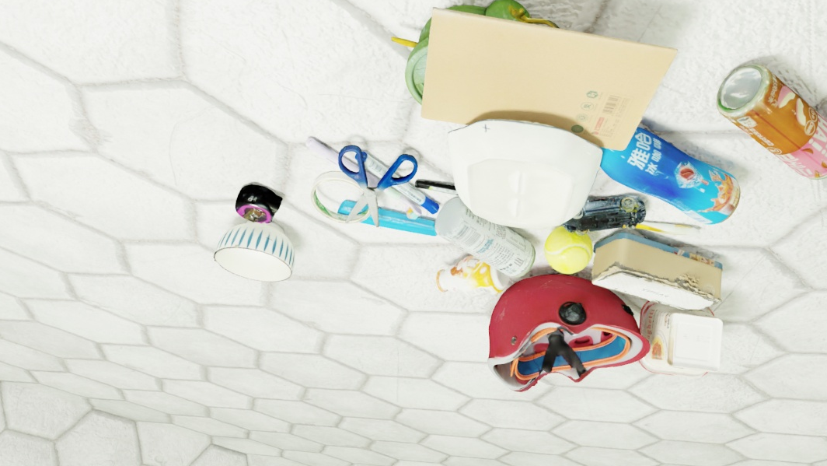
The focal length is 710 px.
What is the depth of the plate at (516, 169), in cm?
79.1
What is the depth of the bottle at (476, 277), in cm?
107.3
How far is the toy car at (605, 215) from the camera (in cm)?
90.4
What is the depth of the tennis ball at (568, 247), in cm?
96.1
